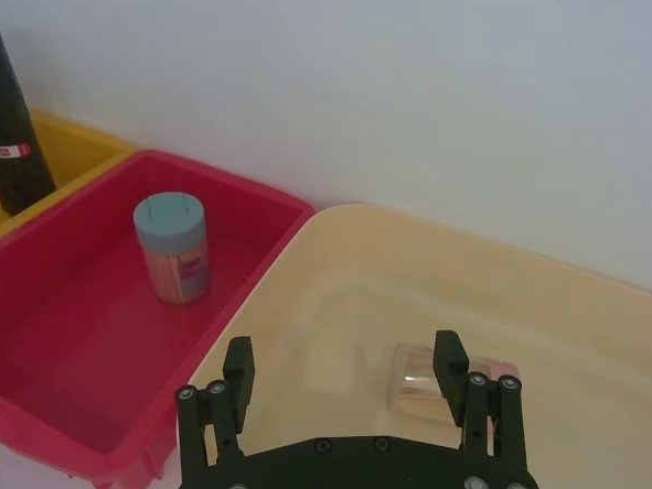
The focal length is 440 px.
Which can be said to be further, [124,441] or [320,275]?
[320,275]

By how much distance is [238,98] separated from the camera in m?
0.35

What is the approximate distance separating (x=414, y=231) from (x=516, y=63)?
140mm

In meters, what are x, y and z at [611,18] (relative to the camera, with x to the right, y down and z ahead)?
(0.149, -0.118, 0.227)

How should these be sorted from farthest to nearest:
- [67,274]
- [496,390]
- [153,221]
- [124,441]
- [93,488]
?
[67,274] > [153,221] > [93,488] > [124,441] > [496,390]

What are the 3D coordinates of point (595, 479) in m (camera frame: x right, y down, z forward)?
(0.181, 0.159, 0.287)

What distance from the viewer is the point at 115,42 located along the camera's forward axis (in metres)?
0.36

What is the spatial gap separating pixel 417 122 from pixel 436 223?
0.264 ft

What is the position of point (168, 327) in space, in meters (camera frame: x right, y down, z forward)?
(-0.122, 0.065, 0.334)

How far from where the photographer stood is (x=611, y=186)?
0.922ft

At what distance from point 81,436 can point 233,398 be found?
19.1 centimetres

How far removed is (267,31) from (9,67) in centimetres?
20.5

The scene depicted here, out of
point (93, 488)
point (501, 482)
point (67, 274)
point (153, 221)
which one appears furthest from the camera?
point (67, 274)

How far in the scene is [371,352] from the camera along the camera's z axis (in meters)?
0.34

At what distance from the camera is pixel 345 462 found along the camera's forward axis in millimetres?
105

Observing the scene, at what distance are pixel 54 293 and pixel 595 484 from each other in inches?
16.40

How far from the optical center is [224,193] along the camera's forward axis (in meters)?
0.38

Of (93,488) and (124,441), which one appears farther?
(93,488)

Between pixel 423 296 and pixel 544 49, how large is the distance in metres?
0.21

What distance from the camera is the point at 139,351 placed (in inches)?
12.47

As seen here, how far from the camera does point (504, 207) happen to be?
0.32 m

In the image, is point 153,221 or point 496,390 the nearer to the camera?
point 496,390

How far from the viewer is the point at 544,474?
0.940ft
